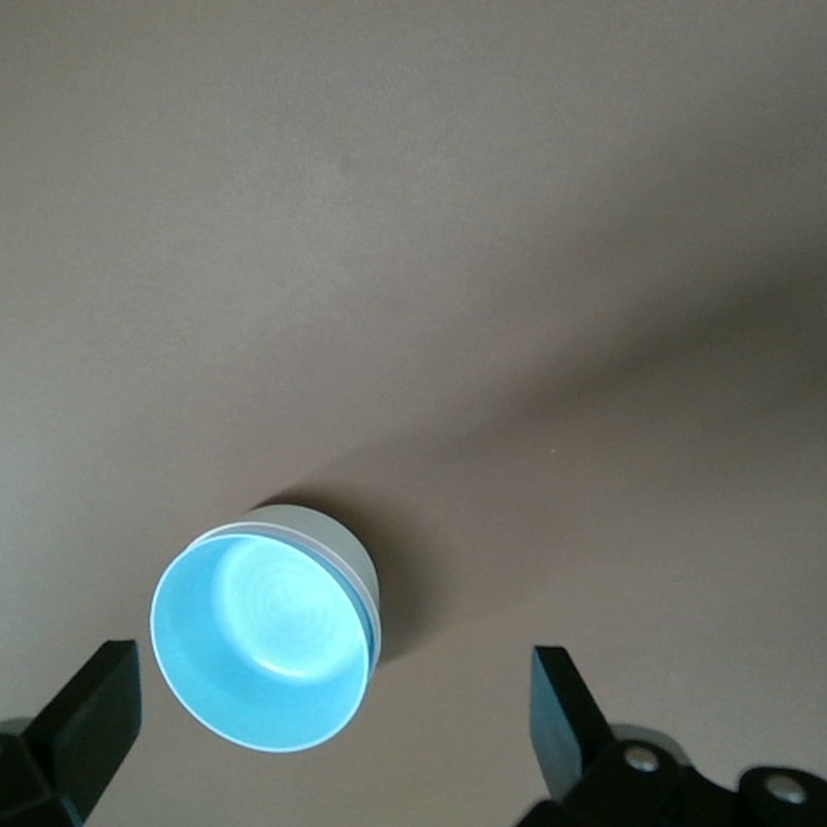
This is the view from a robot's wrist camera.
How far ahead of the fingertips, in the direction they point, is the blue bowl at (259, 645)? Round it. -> 21 cm
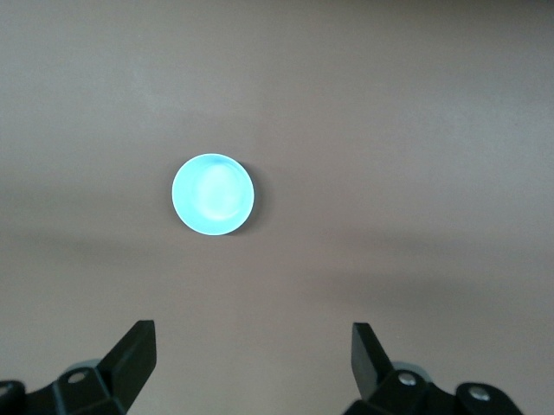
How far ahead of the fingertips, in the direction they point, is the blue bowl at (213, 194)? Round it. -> 37 cm
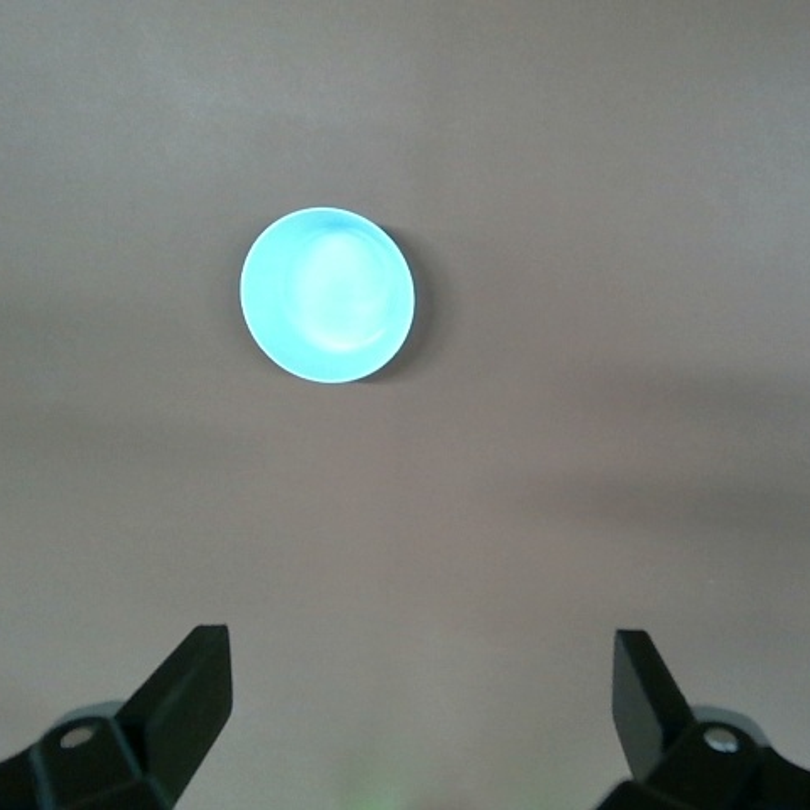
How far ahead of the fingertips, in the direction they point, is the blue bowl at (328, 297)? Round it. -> 34 cm
